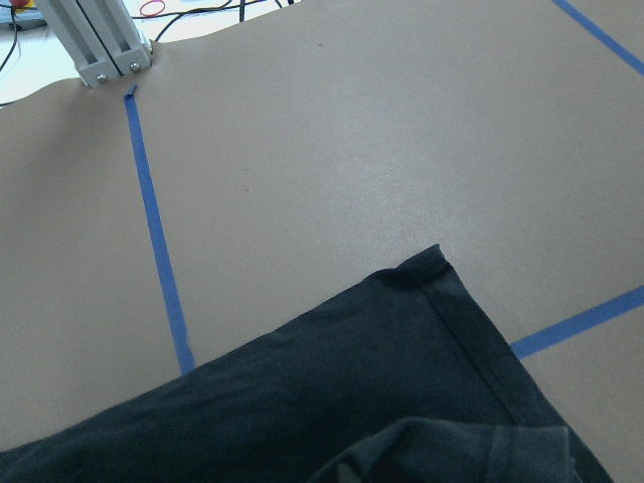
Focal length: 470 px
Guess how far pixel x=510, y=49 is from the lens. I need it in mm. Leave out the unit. 399
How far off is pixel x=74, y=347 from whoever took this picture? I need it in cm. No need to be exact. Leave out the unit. 31
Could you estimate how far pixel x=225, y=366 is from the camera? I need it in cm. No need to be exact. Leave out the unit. 28
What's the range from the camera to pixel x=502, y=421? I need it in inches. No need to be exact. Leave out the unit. 10
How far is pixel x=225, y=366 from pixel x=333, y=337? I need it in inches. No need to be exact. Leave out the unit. 3
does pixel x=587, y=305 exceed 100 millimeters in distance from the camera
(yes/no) yes
